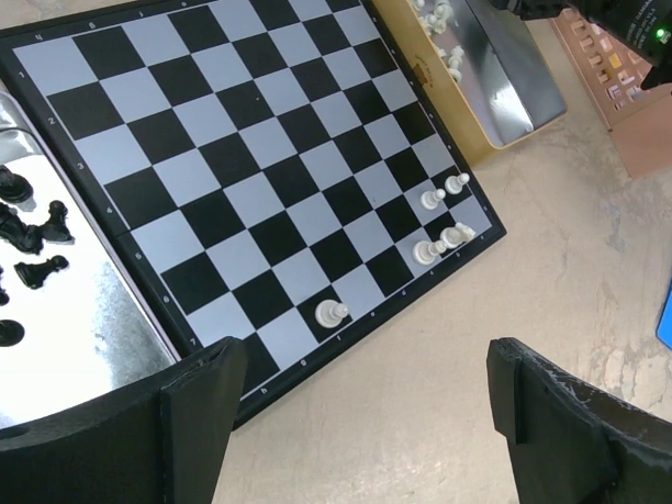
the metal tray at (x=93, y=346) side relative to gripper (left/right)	Left
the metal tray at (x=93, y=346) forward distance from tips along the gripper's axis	7.5 cm
